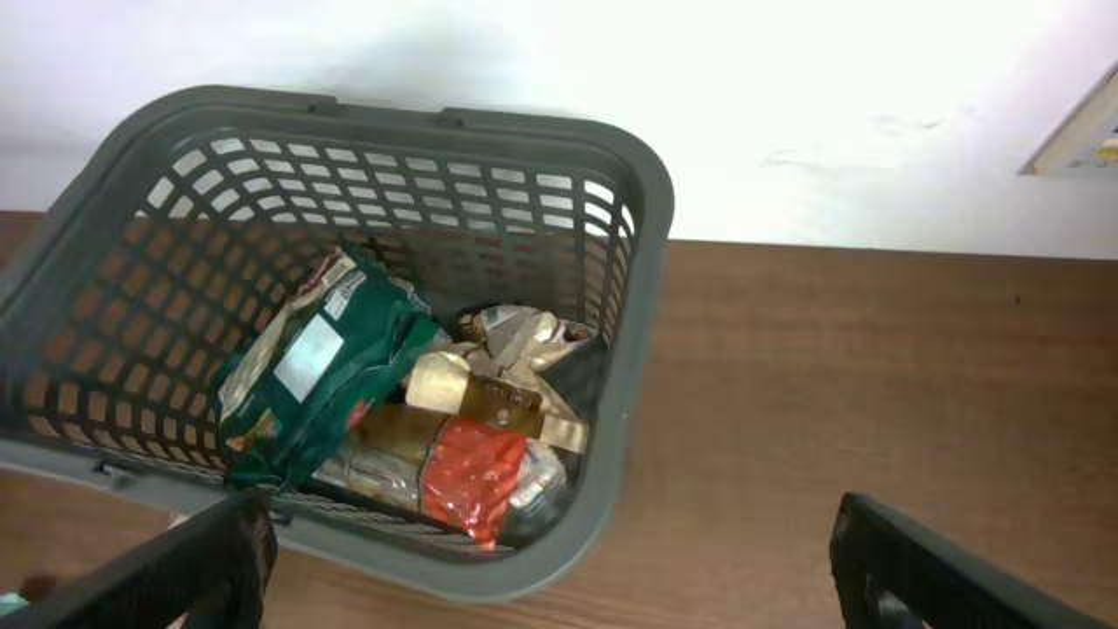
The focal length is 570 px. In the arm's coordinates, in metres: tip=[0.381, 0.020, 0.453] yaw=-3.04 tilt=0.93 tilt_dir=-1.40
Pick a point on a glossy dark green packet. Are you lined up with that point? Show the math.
Glossy dark green packet: at (346, 338)
Where the gripper would land if it went straight down: (603, 601)
Offset right in the picture ~ -0.192 m
Offset up in the picture ~ 0.177 m
Picture right, in the arm's axes = (cos(yaw), sin(yaw)) = (cos(-3.04), sin(-3.04)) = (-0.995, -0.101)
Picture up, in the arm's axes = (-sin(yaw), cos(yaw)) = (0.101, -0.995)
Move = offset right * picture right + offset up * picture up = -0.192 * (-0.995, -0.101) + 0.177 * (0.101, -0.995) = (0.209, -0.157) m
Target = tip + move = (0.381, 0.020) + (0.209, -0.157) = (0.590, -0.137) m
Distance to move = sqrt(0.209**2 + (-0.157)**2) = 0.261 m
Lined up (within 0.02 m)? 0.261 >= 0.02, so no
